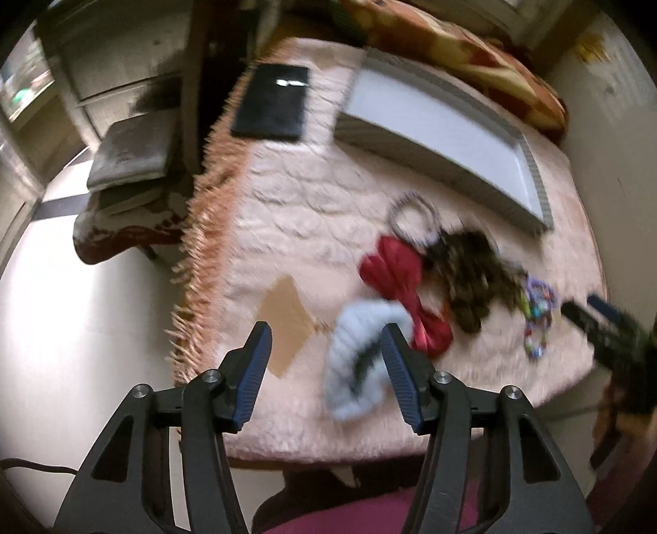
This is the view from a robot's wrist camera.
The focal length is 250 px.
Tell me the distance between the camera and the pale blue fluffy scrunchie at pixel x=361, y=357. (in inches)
5.6 inches.
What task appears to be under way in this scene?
It appears that hair accessories and other small items are being sorted or placed into an open box with hand-held grippers.
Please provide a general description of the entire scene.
A table covered with a pale pink, fringed fabric holds several hair accessories, a beaded item, a dark phone and an open, empty box. Black gripper jaws with blue-grey pads reach in from the bottom edge, and another dark gripper is visible at the right. A cushioned seat and a pale floor can be seen to the left, with a patterned orange and cream fabric behind the table.
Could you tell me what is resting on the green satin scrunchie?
The satin scrunchie in view is red rather than green, and nothing is plainly resting on it.
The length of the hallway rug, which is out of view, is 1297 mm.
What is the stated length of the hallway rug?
1297 mm.
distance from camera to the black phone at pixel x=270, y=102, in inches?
9.1 inches.
